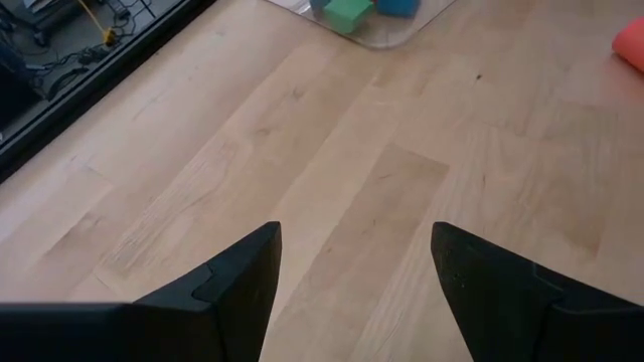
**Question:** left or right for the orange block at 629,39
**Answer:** right

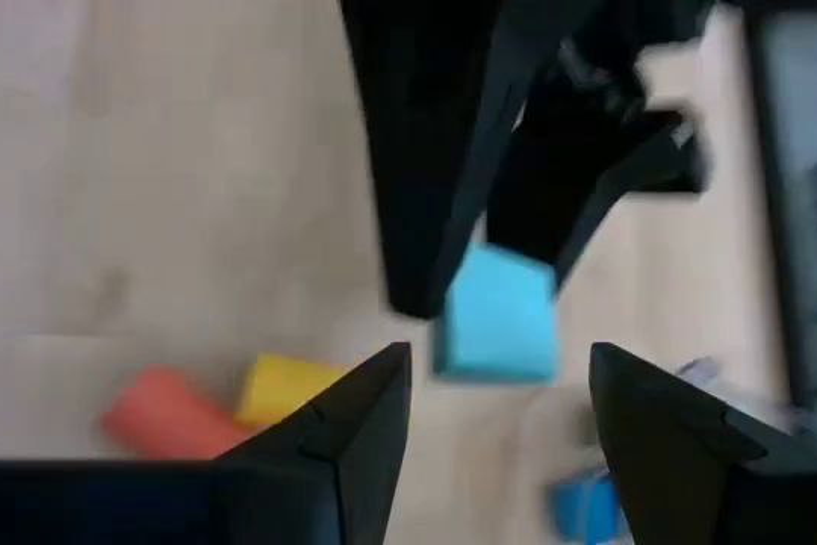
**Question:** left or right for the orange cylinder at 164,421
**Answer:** left

